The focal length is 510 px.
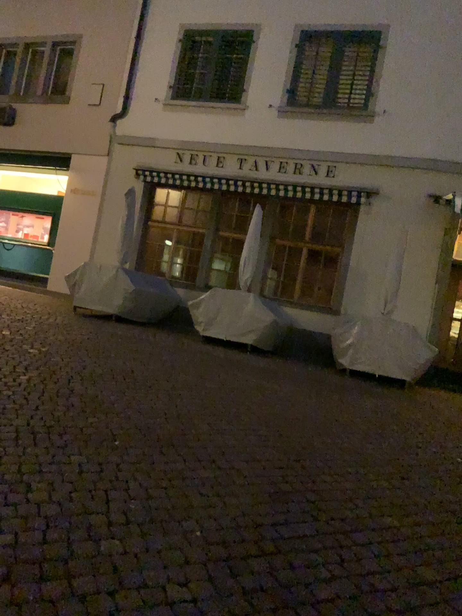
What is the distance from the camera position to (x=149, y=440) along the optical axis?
3.49 meters

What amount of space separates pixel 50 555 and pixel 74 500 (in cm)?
47

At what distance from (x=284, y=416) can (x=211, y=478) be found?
1693mm

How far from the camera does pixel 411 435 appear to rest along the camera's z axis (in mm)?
4723

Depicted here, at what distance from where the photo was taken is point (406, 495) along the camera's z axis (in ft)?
10.9

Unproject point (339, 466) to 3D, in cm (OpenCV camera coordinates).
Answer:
(77, 117, 362)

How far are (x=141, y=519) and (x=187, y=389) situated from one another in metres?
2.49

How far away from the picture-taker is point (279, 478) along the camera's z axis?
127 inches

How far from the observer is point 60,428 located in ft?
11.0

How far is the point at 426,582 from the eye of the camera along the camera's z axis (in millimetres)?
2363

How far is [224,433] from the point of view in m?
3.92

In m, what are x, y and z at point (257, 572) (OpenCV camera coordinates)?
(0.12, 1.16, 2.19)

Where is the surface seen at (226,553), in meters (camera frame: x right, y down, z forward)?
(-0.02, 1.13, 2.30)

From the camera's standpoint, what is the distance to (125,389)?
4516 mm

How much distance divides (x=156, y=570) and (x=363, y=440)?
264cm

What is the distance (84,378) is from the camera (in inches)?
181
